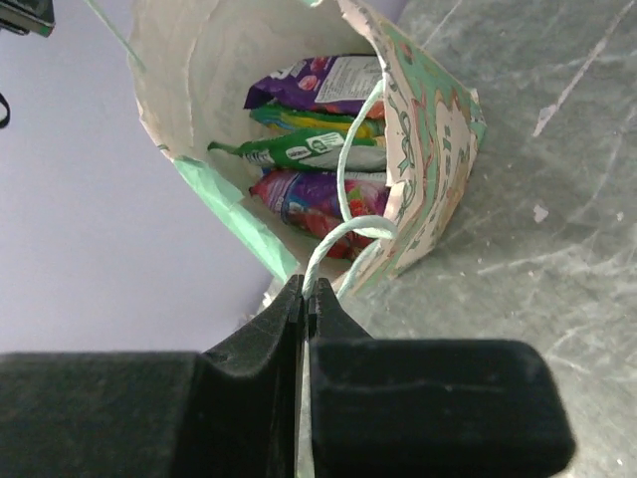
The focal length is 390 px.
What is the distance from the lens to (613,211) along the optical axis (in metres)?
0.256

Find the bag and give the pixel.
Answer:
(428, 139)

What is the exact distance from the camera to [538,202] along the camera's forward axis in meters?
0.300

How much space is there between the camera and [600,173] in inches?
10.48

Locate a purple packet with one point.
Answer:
(318, 82)

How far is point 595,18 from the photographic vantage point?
289 mm

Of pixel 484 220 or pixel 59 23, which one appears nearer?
pixel 484 220

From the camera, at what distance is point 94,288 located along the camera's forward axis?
2.009 ft

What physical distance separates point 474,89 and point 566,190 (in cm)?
14.3

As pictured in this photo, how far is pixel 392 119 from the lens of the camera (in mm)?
183

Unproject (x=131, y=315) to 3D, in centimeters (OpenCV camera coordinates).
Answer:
(-33.1, 13.4, 66.3)

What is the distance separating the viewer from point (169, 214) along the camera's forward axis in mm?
582

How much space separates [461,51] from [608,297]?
276 millimetres

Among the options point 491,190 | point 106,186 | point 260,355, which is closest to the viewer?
point 260,355

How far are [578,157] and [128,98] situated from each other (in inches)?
19.09

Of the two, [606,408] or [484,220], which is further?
[484,220]

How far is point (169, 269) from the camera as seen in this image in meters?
0.636

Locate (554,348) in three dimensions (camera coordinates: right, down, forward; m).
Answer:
(0.160, 0.078, 0.270)

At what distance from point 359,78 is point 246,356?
253 mm
